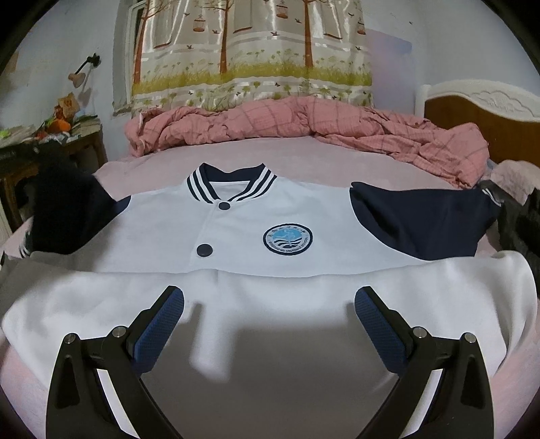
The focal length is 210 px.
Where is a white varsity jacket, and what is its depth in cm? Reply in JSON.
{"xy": [270, 216], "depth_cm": 29.8}
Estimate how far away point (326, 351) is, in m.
0.11
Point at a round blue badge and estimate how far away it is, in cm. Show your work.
Position in the image: (287, 239)
Edges: (264, 239), (311, 239)
Apparent span = 311 − 264 = 47 px
True span ≈ 5.7 cm
Depth = focal length × true span / apparent span = 210 × 5.7 / 47 = 25.5 cm
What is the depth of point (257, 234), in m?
0.26
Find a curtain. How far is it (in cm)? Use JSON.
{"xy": [249, 50], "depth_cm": 83.3}
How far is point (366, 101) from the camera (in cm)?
103.8
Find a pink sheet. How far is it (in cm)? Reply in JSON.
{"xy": [303, 152], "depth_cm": 64.7}
